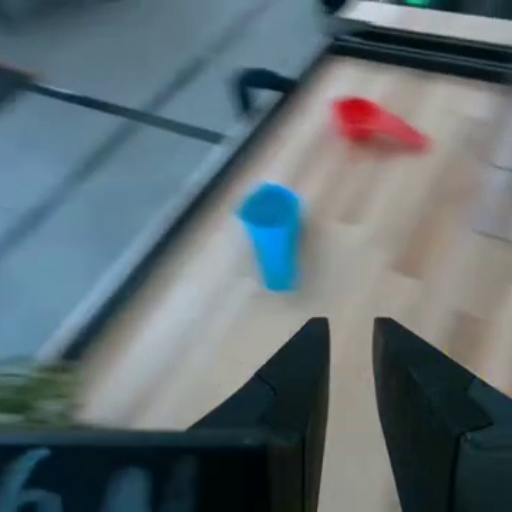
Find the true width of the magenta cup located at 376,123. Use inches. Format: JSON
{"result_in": 2.0}
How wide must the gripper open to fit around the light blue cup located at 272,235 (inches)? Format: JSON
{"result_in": 2.2}
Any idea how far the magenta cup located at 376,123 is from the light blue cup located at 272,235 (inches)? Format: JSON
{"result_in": 8.9}
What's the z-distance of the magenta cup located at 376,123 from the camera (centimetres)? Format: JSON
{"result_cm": 60.6}
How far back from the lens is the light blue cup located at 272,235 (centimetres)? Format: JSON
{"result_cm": 49.7}
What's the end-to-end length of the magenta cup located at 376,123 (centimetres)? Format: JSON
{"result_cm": 13.3}
